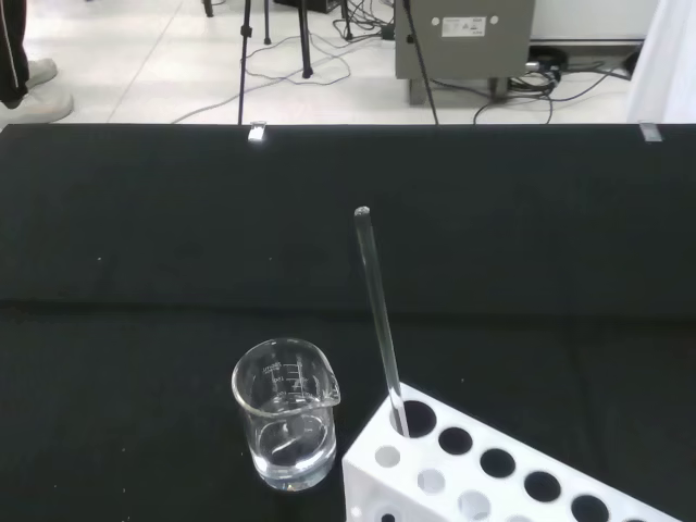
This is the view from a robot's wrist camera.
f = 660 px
what is distance of the spot at [122, 35] to the camera
A: 39 centimeters
B: 77 centimeters
C: 149 centimeters
D: 290 centimeters
D
Please compute the straight-line distance between the spot at [122, 35] and the spot at [309, 71].
A: 61 centimeters
B: 94 centimeters
B
Find the depth of the spot at [270, 84].
A: 124 centimeters
B: 254 centimeters
C: 521 centimeters
B
Of the two, the spot at [231, 113] and the spot at [630, 177], which is closest to the camera?
A: the spot at [231, 113]
B: the spot at [630, 177]
B
Is the spot at [361, 67] farther from the camera than the spot at [333, 398]?
A: No
B: Yes
B
Depth of the spot at [309, 71] from the viewer?
A: 398 centimeters
B: 255 centimeters
B
